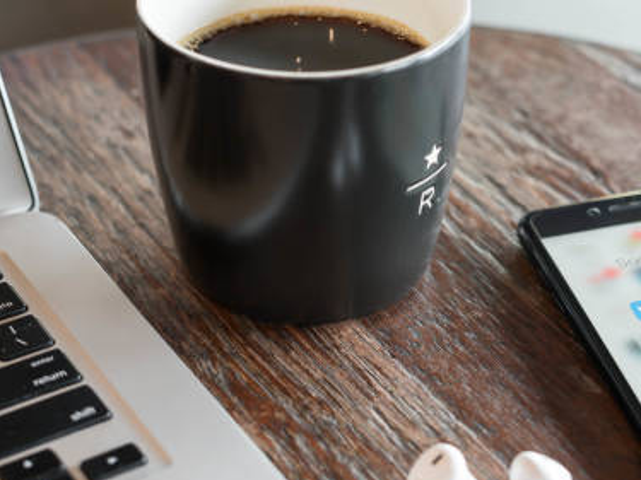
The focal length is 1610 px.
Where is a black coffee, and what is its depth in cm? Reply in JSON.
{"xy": [306, 41], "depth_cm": 44.0}
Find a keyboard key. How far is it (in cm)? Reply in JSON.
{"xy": [29, 426], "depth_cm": 40.2}
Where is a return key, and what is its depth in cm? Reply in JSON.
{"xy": [19, 381], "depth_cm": 41.3}
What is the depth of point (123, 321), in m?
0.447
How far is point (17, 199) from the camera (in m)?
0.472
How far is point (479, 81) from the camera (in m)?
0.573
